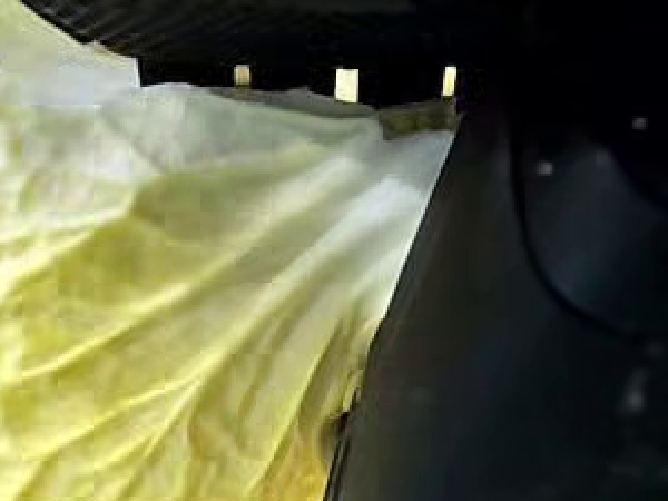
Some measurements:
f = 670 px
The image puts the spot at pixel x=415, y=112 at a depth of 9 centimeters.
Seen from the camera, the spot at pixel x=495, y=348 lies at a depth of 6 centimeters.
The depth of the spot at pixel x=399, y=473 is 8 centimeters.
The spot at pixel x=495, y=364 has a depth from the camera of 6 centimeters.
